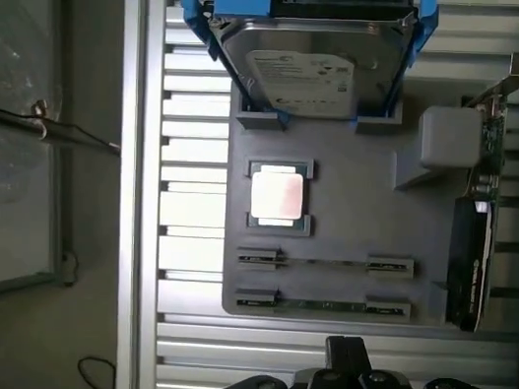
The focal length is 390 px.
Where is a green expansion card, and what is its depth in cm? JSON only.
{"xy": [477, 245], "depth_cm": 25.4}
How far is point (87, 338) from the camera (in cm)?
127.2
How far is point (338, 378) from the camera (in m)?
0.111
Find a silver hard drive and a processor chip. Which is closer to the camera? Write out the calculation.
Silver hard drive: at (313, 64), depth ≈ 22.0 cm
Processor chip: at (277, 195), depth ≈ 32.0 cm
Compare the depths: 22.0 < 32.0
Answer: silver hard drive
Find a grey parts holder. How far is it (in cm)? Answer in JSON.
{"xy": [338, 230], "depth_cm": 33.2}
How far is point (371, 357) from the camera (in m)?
0.344
